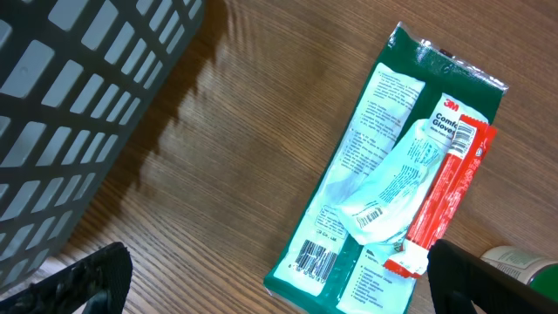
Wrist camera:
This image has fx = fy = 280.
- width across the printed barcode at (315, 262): 1.4 inches.
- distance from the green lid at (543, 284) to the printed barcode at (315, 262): 7.3 inches.
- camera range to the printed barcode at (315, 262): 10.7 inches.
